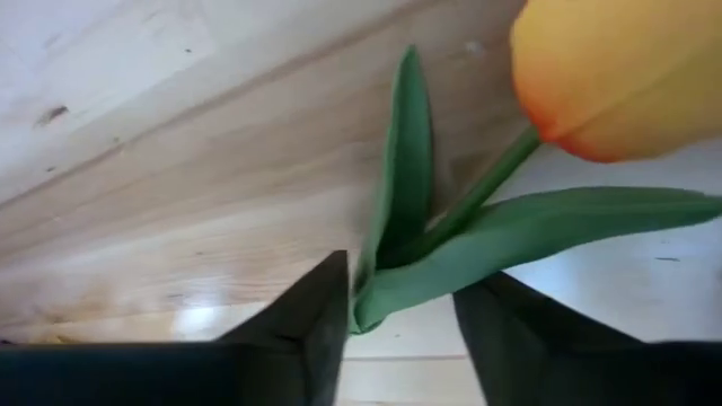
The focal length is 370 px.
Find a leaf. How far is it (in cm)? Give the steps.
Pixel: (527, 227)
Edge pixels: (370, 286), (670, 189)
Apparent size = sqrt((670 - 370)^2 + (286 - 189)^2) = 315 px
Actual size: about 7.6 cm
Distance from the camera = focal length * actual size / apparent size = 370 * 7.6 / 315 = 8.9 cm
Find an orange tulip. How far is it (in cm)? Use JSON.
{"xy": [617, 58], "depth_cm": 6.0}
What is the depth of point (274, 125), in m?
0.097
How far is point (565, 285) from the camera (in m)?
0.110
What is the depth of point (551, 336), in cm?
6.0
